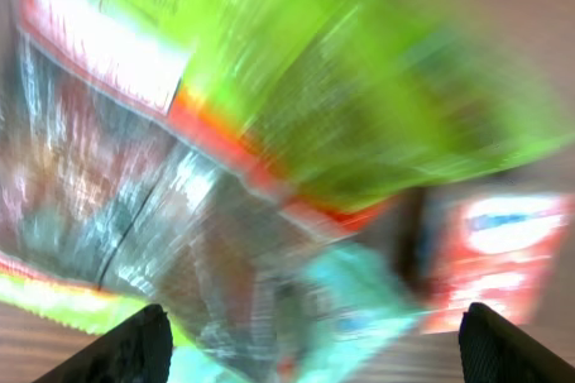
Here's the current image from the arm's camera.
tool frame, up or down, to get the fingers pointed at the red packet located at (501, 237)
down
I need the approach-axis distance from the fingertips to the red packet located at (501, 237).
7.7 cm
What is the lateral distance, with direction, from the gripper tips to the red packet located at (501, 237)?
7.9 cm right
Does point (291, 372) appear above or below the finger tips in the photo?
below
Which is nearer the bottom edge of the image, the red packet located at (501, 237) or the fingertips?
the fingertips
